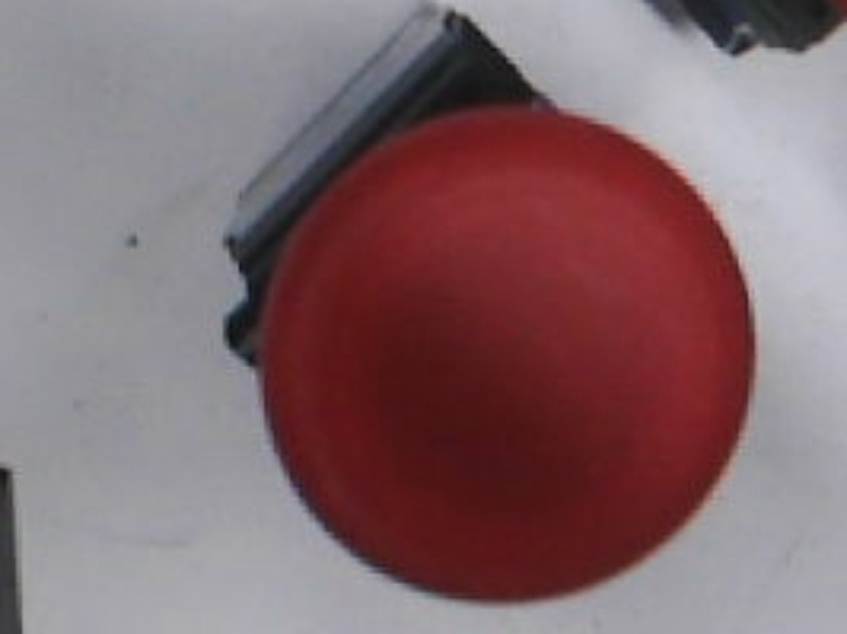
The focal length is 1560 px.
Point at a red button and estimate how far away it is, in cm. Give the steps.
Location: (507, 317)
Endpoints: (262, 353), (753, 353)
Size in the image = 753 - 262 = 491 px
Real size: about 3.7 cm
Depth = focal length * real size / size in the image = 1560 * 3.7 / 491 = 11.8 cm
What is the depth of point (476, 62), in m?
0.159
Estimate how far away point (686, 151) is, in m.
0.194
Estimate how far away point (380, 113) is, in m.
0.162
